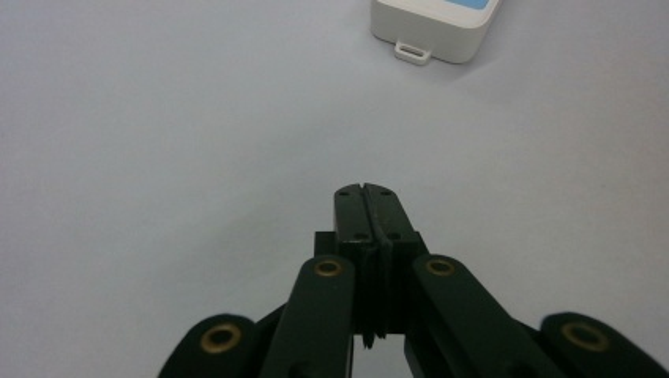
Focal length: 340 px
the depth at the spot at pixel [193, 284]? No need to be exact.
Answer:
17 cm.
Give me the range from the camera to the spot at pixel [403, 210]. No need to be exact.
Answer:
10 cm.
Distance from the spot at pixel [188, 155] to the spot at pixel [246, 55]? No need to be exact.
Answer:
8 cm.
